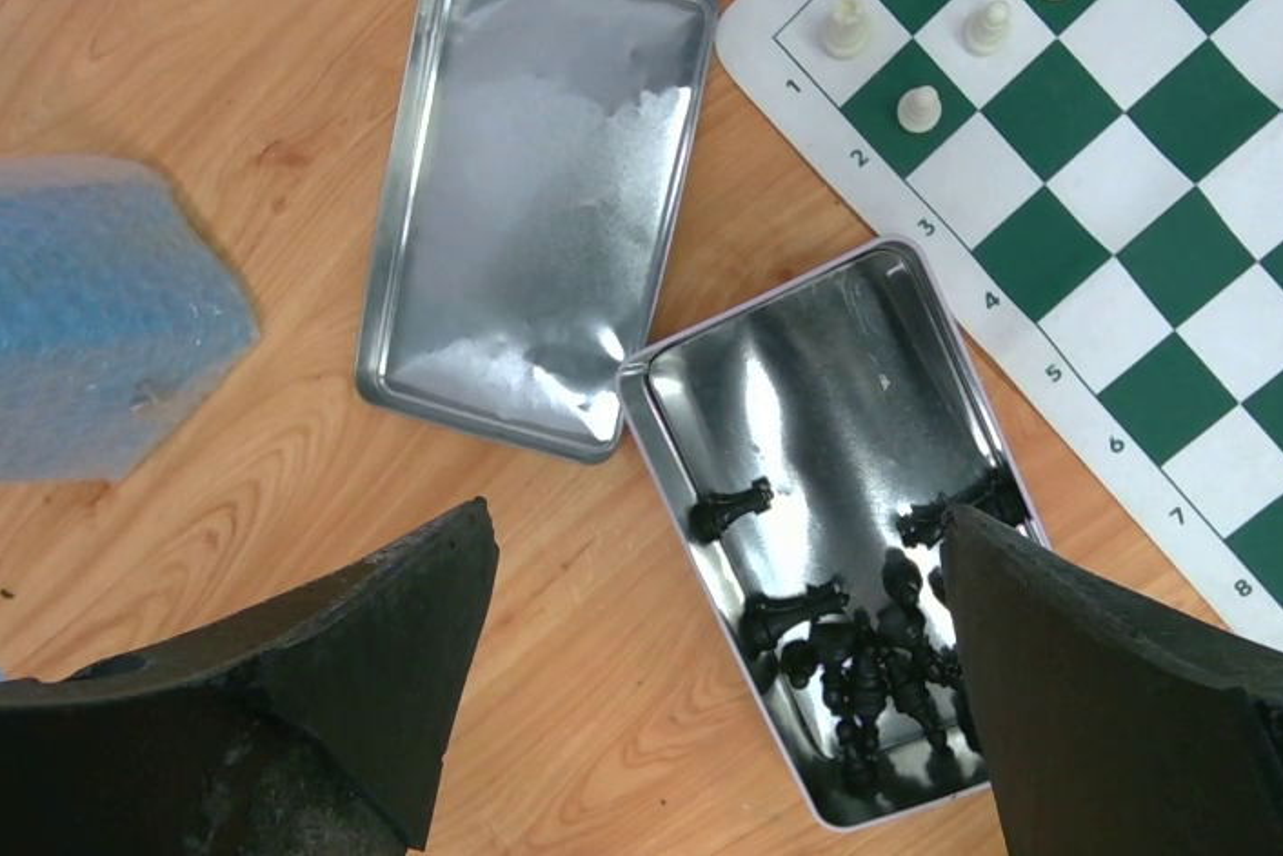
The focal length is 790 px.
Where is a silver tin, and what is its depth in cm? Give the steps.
Position in the image: (553, 66)
Edges: (387, 174), (671, 228)
Size in pixels = √((671 - 387)² + (228 - 174)²) = 289 px
Physical size ≈ 12.0 cm
Depth = focal length · physical size / size in pixels = 790 · 12.0 / 289 = 32.8 cm
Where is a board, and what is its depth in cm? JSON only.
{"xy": [1183, 197], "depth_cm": 28.7}
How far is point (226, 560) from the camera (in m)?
0.362
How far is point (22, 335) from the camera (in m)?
0.255
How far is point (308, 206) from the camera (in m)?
0.335
